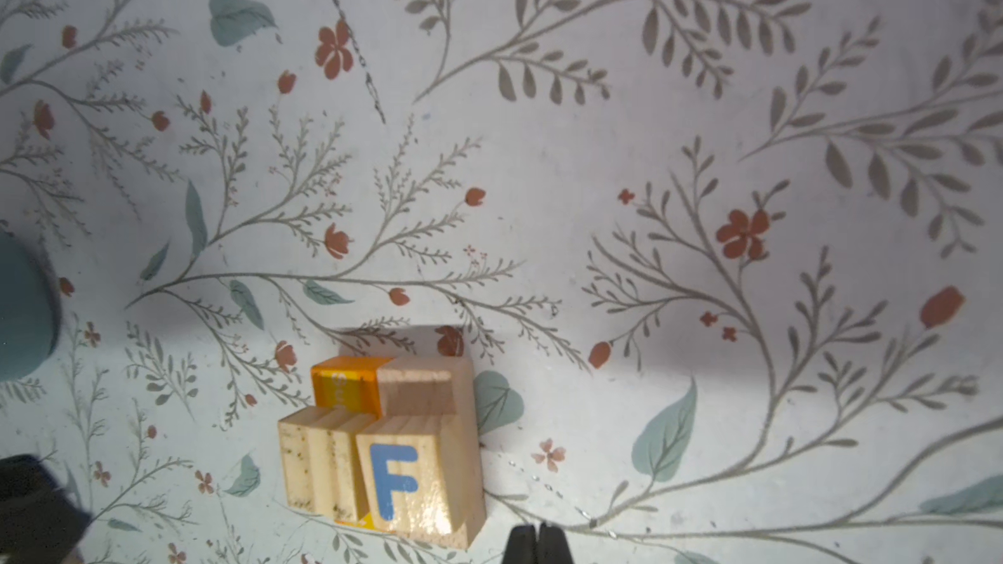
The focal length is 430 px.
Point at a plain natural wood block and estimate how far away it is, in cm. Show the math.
Position in the image: (295, 434)
Edge pixels: (291, 507), (305, 407)
Size in pixels = √((305 - 291)² + (507 - 407)²) = 101 px
Physical size ≈ 3.3 cm
Distance from the camera = focal length · physical size / size in pixels = 430 · 3.3 / 101 = 14.0 cm
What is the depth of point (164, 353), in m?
0.199
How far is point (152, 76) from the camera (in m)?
0.173
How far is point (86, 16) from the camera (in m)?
0.180
